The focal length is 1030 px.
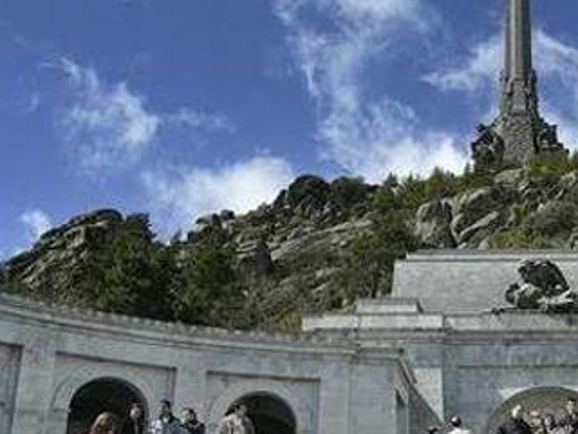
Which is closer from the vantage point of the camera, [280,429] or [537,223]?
[280,429]

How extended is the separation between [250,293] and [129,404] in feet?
102

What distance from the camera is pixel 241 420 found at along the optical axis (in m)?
17.2

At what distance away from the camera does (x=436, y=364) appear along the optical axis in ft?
93.2

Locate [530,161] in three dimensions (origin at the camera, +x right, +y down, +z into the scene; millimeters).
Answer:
(17089, -4013, 72138)

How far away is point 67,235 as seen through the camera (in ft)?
235

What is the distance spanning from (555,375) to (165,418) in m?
13.5

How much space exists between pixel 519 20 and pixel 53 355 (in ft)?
170

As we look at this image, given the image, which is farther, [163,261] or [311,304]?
[311,304]

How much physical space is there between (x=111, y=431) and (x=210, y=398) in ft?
56.6

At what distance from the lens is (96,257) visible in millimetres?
54887

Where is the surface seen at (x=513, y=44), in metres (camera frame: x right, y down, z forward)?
(15.66, -12.14, 71.33)

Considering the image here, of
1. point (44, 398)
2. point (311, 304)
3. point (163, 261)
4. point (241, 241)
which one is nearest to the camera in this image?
point (44, 398)

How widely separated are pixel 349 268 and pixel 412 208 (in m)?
17.3

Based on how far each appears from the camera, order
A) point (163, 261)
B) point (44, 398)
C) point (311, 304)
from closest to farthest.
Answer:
point (44, 398) → point (163, 261) → point (311, 304)

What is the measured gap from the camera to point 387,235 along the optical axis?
5909cm

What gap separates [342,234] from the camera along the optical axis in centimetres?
7357

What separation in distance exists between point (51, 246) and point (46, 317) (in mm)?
47249

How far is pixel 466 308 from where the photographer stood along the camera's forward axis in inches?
1261

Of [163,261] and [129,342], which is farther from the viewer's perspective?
[163,261]

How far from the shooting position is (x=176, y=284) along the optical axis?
44765 millimetres

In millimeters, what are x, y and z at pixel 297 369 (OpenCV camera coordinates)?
(219, 3884, 26427)

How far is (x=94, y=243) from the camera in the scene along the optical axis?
6889cm
